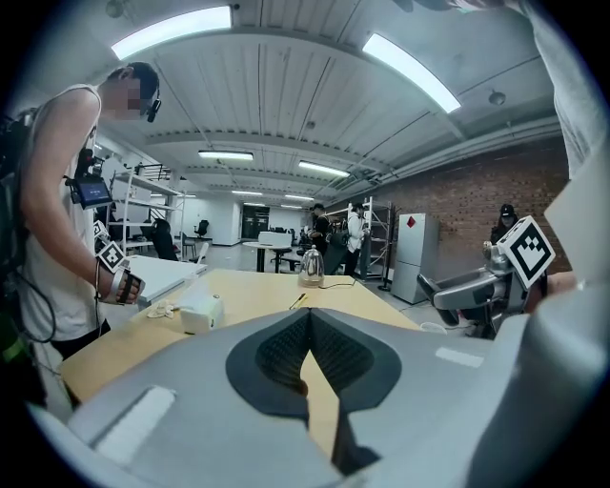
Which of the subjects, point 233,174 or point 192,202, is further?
point 192,202

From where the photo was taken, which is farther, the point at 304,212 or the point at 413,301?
the point at 304,212

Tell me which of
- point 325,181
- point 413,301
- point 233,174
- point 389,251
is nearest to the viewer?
point 413,301

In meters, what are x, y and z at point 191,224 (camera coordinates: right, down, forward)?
(-4.407, -0.608, 4.589)

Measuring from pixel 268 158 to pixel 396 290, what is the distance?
13.194ft

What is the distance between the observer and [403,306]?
6.541 feet

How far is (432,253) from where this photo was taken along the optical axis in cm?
205.8

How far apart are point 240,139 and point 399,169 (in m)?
3.224

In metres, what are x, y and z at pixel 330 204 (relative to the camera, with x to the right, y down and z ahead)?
(0.814, -1.289, 5.021)

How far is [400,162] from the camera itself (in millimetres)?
2788

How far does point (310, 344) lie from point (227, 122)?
3.091m

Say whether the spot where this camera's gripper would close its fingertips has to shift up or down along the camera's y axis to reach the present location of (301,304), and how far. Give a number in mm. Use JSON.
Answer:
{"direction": "down", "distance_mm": 222}

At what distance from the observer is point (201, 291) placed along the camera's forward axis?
378 mm

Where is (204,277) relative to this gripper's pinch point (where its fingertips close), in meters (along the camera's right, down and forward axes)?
(-0.615, 0.168, 0.622)

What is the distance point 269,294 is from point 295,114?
2506mm

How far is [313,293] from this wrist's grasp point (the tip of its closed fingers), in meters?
0.646

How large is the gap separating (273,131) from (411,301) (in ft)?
12.581

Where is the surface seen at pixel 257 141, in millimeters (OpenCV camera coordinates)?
(-917, -1835, 2287)

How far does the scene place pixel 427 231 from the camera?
6.403ft

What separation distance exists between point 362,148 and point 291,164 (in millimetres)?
1840

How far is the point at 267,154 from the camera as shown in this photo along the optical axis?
3044mm

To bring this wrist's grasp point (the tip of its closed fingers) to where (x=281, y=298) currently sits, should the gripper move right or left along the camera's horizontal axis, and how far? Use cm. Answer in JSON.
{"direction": "left", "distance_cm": 12.5}

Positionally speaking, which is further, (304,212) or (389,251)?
(304,212)

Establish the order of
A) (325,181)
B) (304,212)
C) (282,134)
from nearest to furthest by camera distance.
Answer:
(282,134)
(325,181)
(304,212)

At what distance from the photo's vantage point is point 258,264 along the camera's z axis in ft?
8.749

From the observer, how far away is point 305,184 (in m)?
4.584

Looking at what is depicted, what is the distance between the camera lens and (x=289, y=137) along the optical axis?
2.421 meters
